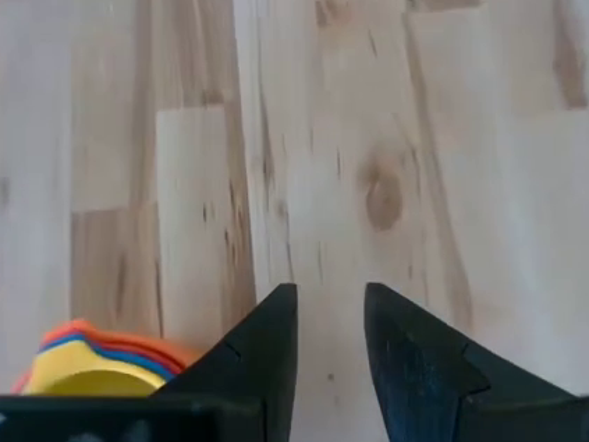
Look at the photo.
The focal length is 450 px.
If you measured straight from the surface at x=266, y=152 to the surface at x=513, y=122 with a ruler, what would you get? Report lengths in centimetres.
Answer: My estimate is 12.5 cm.
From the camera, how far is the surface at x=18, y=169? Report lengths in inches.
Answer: It's 8.9 in away.
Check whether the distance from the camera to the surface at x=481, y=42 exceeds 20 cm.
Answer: yes
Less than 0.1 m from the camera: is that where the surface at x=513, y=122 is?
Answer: no
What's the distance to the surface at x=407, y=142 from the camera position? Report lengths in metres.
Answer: Roughly 0.226 m from the viewpoint.
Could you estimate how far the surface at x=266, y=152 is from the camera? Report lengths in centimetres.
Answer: 22.6 cm or so.
